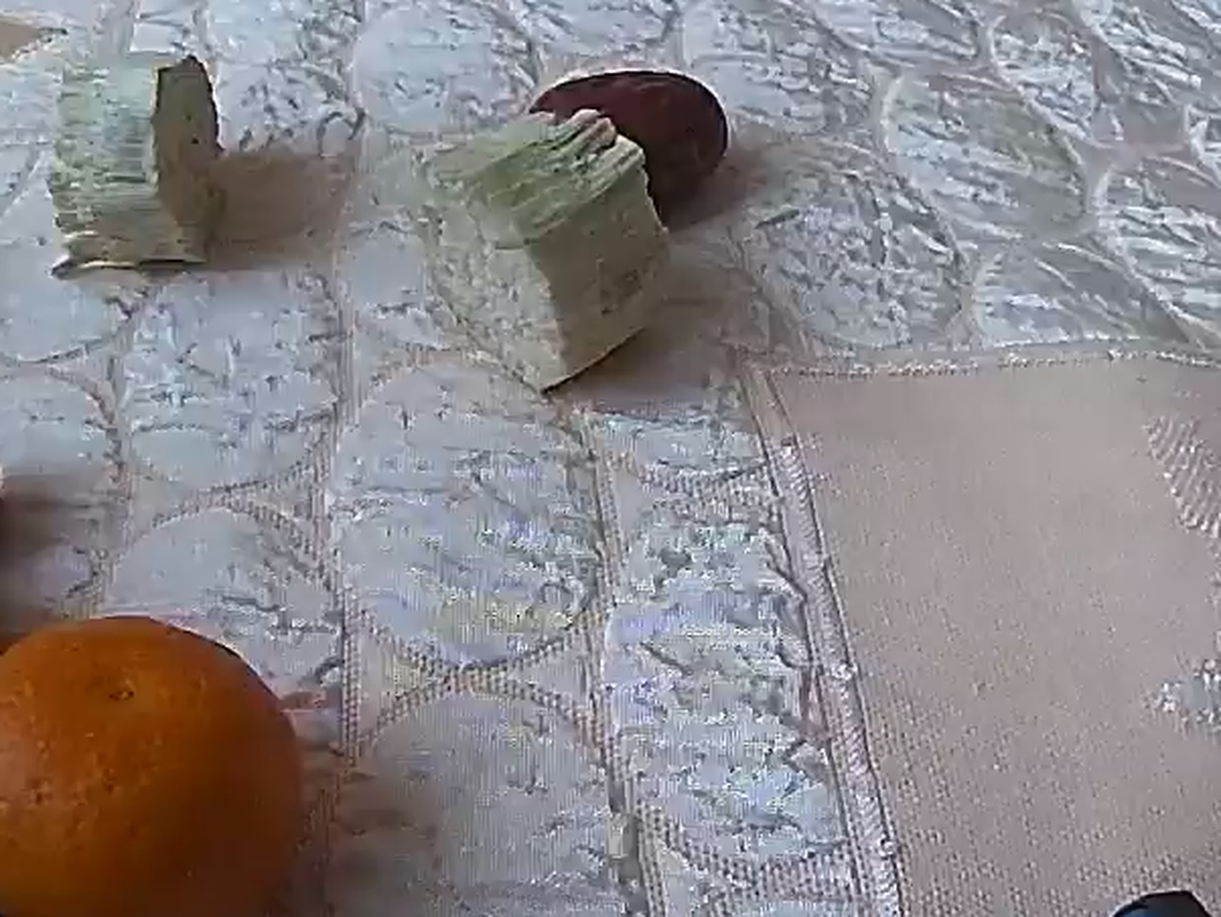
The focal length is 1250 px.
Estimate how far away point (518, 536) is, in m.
0.14
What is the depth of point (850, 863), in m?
0.12
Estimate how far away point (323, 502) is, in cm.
14.5
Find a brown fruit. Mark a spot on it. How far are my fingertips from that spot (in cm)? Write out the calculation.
Where the fingertips would meet: pixel (558, 905), depth ≈ 12.9 cm
Brown fruit: pixel (680, 128), depth ≈ 16.6 cm
Ahead = object depth − fingertip depth = 16.6 − 12.9 = 3.7 cm
Right of the fingertips ≈ 1.7 cm
Down from the fingertips ≈ -9.6 cm
Straight-line distance = √(ahead² + right² + down²) = √(3.7² + 1.7² + (-9.6)²) = 10.4 cm
